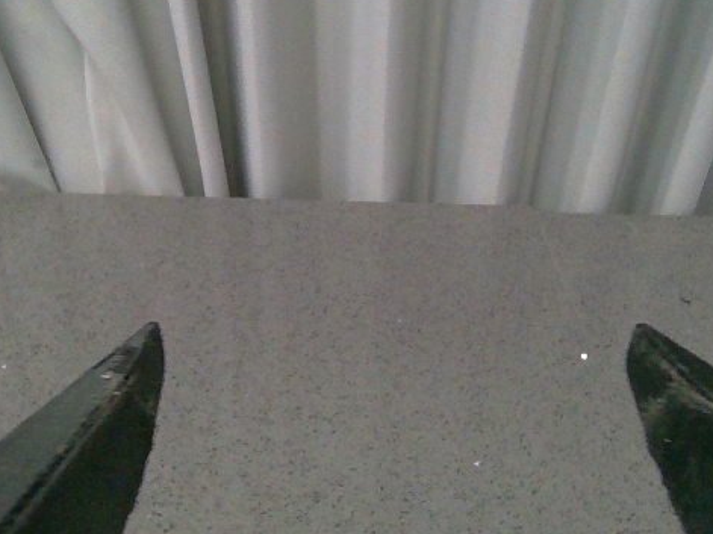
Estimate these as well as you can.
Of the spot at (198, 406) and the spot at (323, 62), the spot at (198, 406) is lower.
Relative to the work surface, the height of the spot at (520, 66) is 16 cm.
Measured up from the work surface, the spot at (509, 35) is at 19 cm.
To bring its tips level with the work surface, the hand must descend 28 cm.
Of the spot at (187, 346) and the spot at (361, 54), the spot at (187, 346) is lower.
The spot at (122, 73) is 16 cm above the work surface.
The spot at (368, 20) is 20 cm above the work surface.
